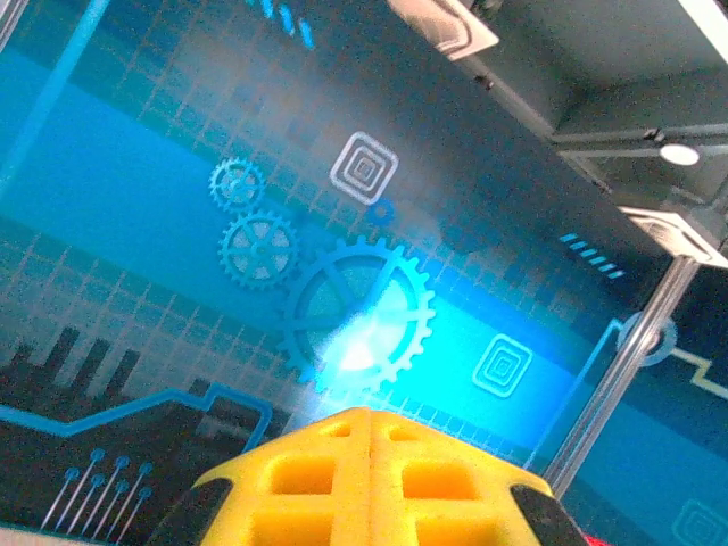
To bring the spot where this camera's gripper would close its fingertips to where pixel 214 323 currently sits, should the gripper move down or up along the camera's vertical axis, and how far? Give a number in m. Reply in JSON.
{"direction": "down", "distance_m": 0.044}

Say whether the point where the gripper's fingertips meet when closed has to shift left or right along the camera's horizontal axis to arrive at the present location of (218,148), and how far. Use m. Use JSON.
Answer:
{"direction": "left", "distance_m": 0.207}

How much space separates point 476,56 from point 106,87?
3.71m

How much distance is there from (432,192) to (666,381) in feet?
2.08

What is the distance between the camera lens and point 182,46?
581mm

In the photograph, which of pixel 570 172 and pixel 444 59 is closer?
pixel 444 59

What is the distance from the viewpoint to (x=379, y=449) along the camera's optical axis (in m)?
0.07

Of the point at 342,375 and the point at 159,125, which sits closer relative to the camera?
the point at 159,125

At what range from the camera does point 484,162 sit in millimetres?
766

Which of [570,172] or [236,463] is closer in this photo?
[236,463]

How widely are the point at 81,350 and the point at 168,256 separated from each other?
182 mm

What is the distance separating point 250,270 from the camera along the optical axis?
2.231 feet

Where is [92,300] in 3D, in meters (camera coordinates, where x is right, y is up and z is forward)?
(-0.380, -0.040, 0.615)

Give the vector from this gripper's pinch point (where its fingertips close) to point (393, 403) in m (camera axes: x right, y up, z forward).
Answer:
(0.053, -0.208, 0.728)

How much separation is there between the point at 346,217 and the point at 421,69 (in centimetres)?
26.0

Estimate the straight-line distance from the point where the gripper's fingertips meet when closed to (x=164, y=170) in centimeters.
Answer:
61.2

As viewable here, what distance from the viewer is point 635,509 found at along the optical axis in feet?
2.74

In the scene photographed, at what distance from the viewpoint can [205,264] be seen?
65.6 cm

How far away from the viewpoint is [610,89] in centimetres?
402.7

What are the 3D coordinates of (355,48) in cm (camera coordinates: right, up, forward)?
(-1.3, 33.2, 65.2)

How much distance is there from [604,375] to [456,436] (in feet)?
1.24

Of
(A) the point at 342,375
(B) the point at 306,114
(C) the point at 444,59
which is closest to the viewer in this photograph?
(B) the point at 306,114

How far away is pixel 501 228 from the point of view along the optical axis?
81.0 cm

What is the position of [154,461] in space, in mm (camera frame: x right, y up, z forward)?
(-332, -299, 694)

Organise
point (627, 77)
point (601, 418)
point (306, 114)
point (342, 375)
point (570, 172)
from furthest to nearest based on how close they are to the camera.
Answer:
1. point (627, 77)
2. point (601, 418)
3. point (570, 172)
4. point (342, 375)
5. point (306, 114)

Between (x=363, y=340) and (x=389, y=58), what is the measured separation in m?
0.46

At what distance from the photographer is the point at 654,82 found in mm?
3757
